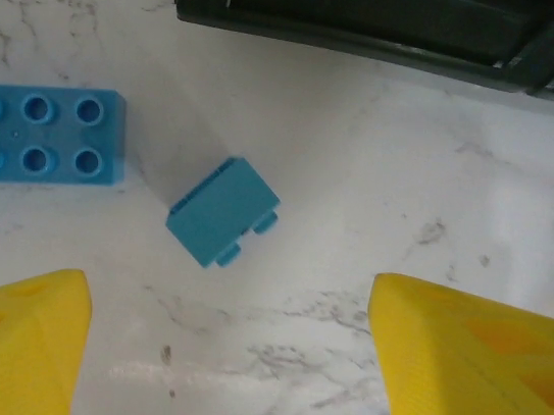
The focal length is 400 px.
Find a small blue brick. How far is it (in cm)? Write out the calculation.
Position in the image: (222, 212)
Edges: (185, 247), (263, 181)
Apparent span = √((263 − 185)² + (247 − 181)²) = 102 px
Actual span ≈ 3.1 cm
Distance = focal length × actual span / apparent span = 400 × 3.1 / 102 = 12.2 cm
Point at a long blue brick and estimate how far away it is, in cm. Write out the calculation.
Position in the image: (18, 133)
Edges: (16, 182), (19, 86)
Apparent span = √((19 − 16)² + (182 − 86)²) = 96 px
Actual span ≈ 3.1 cm
Distance = focal length × actual span / apparent span = 400 × 3.1 / 96 = 12.9 cm
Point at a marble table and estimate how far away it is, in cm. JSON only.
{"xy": [391, 191], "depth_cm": 16.0}
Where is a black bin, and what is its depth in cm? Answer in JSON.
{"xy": [360, 8], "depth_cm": 11.7}
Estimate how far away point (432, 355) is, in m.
0.07
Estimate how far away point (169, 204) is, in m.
0.15
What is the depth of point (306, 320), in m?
0.16
